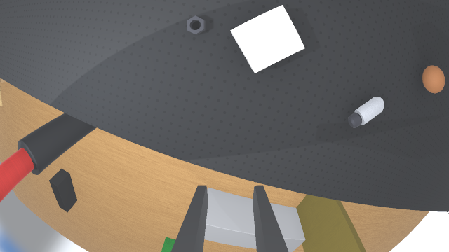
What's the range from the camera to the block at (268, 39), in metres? around 0.138 metres
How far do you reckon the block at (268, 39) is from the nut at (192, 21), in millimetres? around 72 millimetres
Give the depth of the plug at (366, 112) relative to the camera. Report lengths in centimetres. around 16.3 centimetres
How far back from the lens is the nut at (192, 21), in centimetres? around 15.2 centimetres
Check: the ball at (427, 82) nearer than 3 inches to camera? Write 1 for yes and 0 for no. 0
